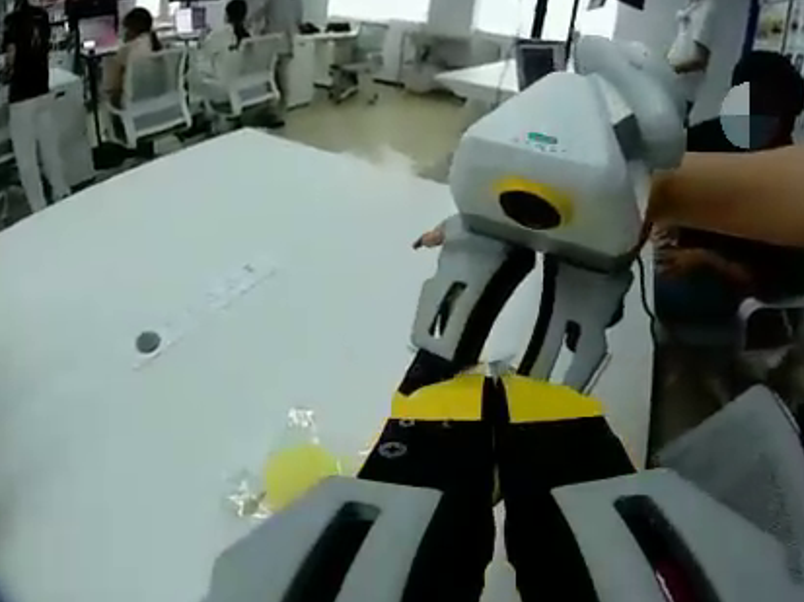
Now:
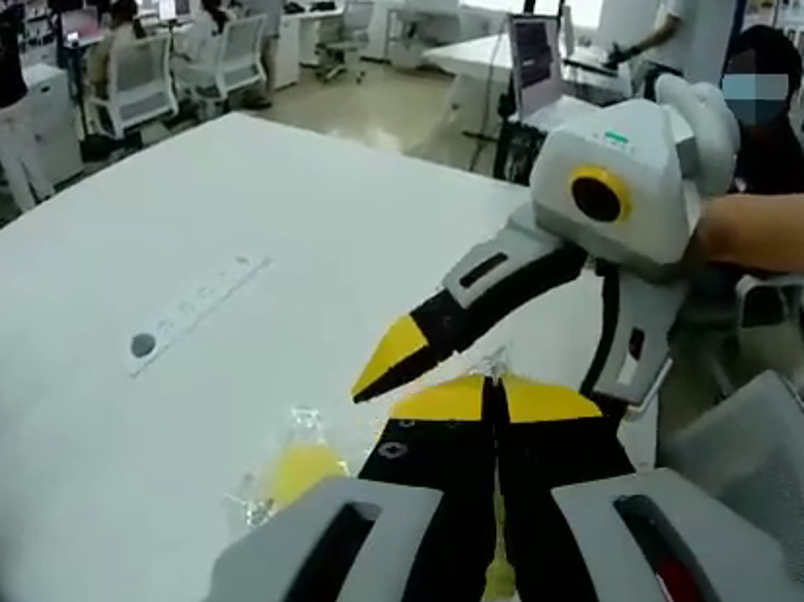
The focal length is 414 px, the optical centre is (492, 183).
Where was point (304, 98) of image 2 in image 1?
[317, 118]
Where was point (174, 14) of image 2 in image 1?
[190, 28]
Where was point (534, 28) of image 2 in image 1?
[541, 53]
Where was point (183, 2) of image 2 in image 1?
[200, 17]
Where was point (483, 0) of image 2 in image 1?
[495, 25]
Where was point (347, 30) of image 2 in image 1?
[361, 51]
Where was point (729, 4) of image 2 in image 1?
[739, 30]
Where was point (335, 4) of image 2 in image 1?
[350, 26]
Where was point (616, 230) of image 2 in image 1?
moved
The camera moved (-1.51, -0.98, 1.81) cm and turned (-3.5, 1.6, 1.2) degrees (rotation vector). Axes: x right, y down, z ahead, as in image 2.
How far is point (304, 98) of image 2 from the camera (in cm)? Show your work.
Match in image 1: (317, 118)
Lens distortion: too large to triangulate
Depth ≈ 366.0 cm
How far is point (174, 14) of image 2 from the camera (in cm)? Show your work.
Match in image 1: (190, 28)
Lens distortion: too large to triangulate
Depth ≈ 254.8 cm
